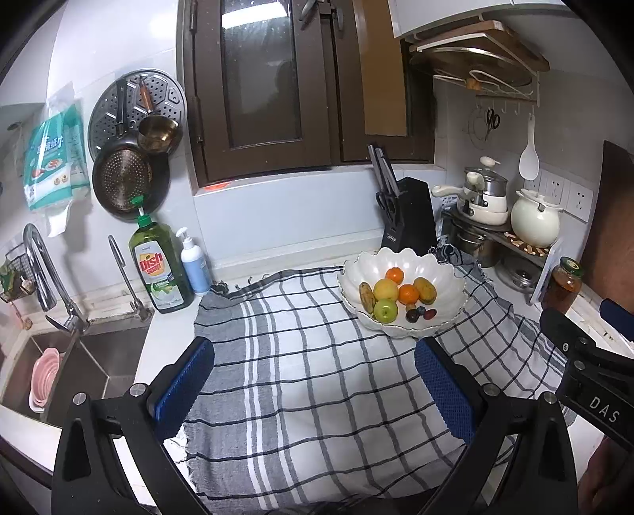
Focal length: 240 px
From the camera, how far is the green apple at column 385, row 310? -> 0.453 metres
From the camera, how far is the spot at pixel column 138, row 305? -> 0.525 metres
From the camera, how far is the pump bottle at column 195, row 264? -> 0.549 metres
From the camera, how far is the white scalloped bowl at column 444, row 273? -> 0.524 metres
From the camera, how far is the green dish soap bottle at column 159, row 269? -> 0.483 metres
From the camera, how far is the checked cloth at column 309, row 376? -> 0.387 metres
